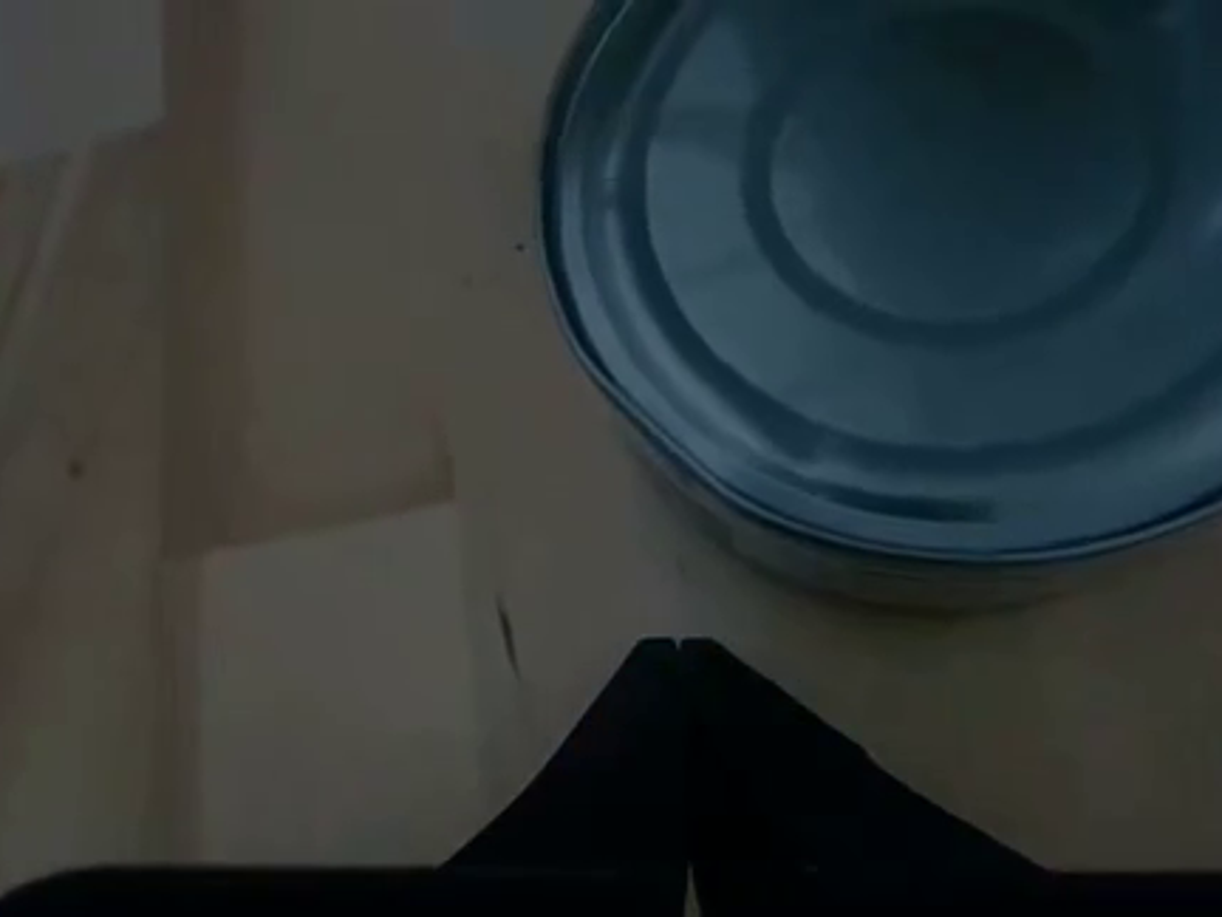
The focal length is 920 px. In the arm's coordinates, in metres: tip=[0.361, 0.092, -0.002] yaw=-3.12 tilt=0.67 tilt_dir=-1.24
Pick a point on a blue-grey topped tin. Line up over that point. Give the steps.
Blue-grey topped tin: pixel (997, 253)
Where the gripper would land: (689, 673)
Gap right in the picture ≈ 0.038 m
Gap up in the picture ≈ 0.042 m
Picture right, in the arm's axes = (cos(yaw), sin(yaw)) = (cos(-3.12), sin(-3.12)) = (-1.000, -0.022)
Picture up, in the arm's axes = (-sin(yaw), cos(yaw)) = (0.022, -1.000)
Move = gap right × picture right + gap up × picture up = 0.038 × (-1.000, -0.022) + 0.042 × (0.022, -1.000) = (-0.037, -0.043) m
New position = tip + move = (0.361, 0.092) + (-0.037, -0.043) = (0.324, 0.049) m
Distance to move = √((-0.037)² + (-0.043)²) = 0.057 m
Lined up before the move (within 0.02 m)? 0.057 ≥ 0.02, so no
